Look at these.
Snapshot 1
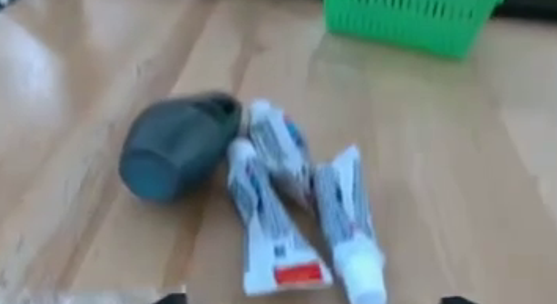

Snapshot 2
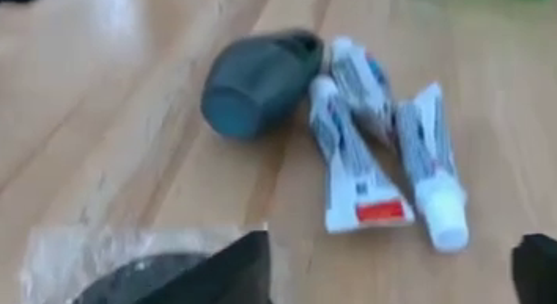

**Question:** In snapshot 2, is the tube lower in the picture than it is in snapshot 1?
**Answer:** no

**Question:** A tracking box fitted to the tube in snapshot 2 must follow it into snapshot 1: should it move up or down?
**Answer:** down

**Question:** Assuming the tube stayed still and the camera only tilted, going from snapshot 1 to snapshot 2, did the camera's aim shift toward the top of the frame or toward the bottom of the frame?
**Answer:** toward the bottom of the frame

